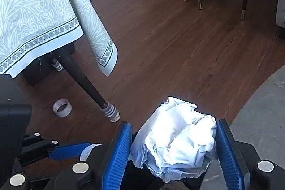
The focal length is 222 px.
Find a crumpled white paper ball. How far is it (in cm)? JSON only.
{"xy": [176, 142], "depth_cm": 9.9}
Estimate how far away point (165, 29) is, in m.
1.291
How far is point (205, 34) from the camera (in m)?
1.193
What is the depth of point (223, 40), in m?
1.134
